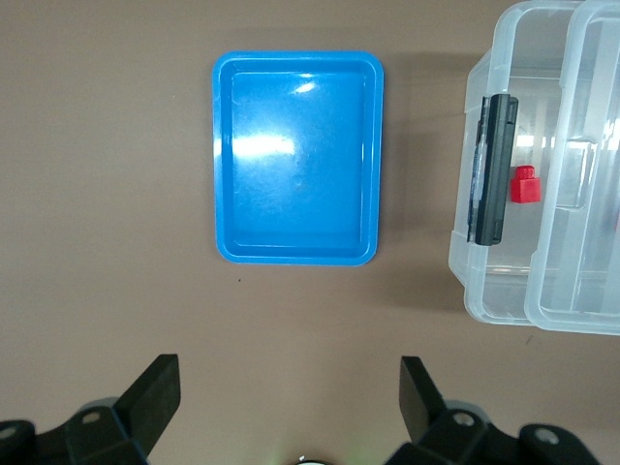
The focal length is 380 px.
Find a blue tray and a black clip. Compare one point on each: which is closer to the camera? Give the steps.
Blue tray: pixel (221, 154), depth ≈ 59.8 cm
Black clip: pixel (492, 170), depth ≈ 44.5 cm
Depths: 44.5 < 59.8
Closer: black clip
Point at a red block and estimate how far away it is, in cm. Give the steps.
Location: (524, 184)
Edge pixels: (526, 166), (526, 203)
Apparent size = 203 − 166 = 37 px
Real size ≈ 5.9 cm
Depth = focal length × real size ÷ apparent size = 380 × 5.9 ÷ 37 = 60.6 cm
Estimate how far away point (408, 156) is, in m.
0.609
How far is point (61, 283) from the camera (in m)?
0.666
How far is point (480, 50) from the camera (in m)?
0.579
